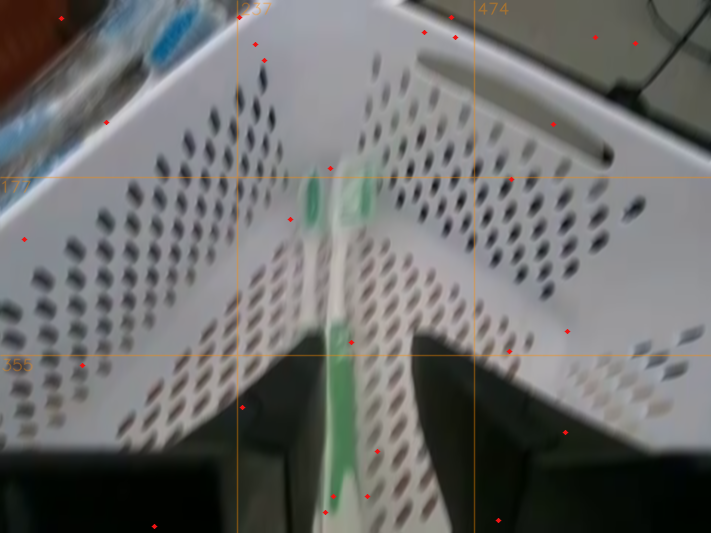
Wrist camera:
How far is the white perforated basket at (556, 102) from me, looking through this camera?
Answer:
129 mm.
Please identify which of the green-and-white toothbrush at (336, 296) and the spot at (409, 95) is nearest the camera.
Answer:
The spot at (409, 95).
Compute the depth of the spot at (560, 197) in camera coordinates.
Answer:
146 mm.
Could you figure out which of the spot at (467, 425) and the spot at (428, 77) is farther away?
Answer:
The spot at (428, 77).
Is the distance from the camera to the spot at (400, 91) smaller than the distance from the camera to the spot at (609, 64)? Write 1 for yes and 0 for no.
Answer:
1
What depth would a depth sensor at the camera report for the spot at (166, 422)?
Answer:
166 mm.
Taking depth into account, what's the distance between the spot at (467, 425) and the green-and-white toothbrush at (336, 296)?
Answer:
113 mm.
